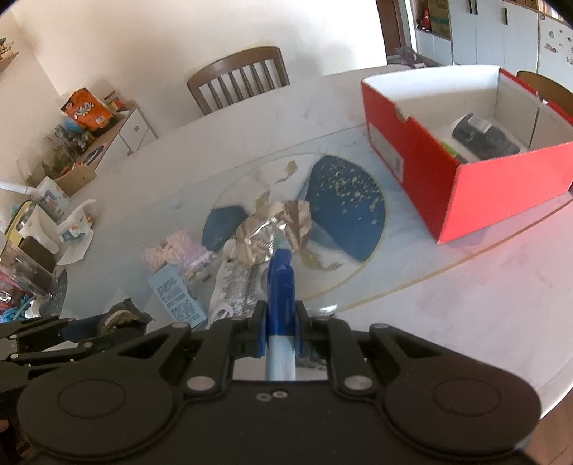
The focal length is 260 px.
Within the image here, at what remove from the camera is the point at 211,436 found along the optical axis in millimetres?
42

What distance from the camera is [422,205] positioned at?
28.7 centimetres

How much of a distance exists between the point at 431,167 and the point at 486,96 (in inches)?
8.95

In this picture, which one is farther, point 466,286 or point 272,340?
point 466,286

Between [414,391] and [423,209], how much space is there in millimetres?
283

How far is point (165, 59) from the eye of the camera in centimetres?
92.8

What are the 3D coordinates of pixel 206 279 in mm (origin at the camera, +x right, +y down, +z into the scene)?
(-94, 29, 330)

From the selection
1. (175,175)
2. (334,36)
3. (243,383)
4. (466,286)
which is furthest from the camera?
(334,36)

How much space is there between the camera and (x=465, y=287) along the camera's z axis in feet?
0.818

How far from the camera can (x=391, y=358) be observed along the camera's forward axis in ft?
0.228

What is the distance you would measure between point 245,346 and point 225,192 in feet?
1.213

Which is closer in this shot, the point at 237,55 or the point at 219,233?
the point at 219,233

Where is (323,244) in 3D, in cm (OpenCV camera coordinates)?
(4.9, -1.4, 31.8)

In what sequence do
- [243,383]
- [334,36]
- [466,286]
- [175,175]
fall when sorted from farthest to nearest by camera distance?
[334,36]
[175,175]
[466,286]
[243,383]

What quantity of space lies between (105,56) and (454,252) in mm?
1372

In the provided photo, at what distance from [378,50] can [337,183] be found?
41.70 inches

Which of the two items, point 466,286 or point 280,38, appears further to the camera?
point 280,38

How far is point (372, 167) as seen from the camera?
14.37 inches

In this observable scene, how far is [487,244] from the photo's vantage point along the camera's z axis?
263 mm

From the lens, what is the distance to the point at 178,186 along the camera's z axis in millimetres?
465

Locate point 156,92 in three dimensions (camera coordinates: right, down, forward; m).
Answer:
(-0.604, -0.788, 1.038)

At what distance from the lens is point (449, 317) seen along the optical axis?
0.238 meters

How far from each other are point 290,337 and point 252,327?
0.021m
